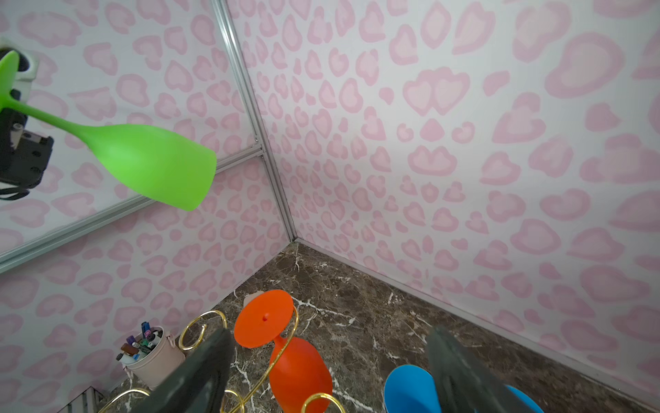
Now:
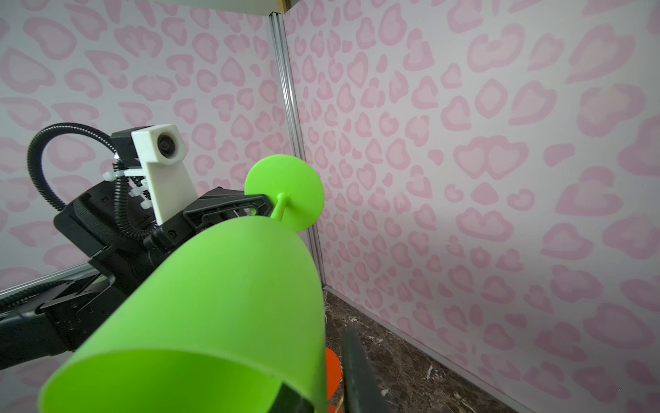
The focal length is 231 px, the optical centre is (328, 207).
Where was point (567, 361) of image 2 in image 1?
[497, 271]
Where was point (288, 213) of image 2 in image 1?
moved
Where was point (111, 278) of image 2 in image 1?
moved
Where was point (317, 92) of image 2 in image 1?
[259, 28]
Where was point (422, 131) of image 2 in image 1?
[372, 68]
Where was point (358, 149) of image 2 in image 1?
[311, 94]
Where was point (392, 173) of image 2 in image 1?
[346, 117]
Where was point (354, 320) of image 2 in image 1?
[324, 265]
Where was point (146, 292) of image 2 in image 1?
moved
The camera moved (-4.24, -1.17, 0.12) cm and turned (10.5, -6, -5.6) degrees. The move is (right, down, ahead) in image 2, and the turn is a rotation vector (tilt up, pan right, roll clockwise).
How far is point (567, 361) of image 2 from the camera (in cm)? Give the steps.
Match in image 1: (497, 271)
Lens distortion: small, but non-square pixels can throw off triangulation
Depth: about 42.8 cm
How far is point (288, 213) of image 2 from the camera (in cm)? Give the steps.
Match in image 1: it moved, so can't triangulate
Depth: about 21.6 cm
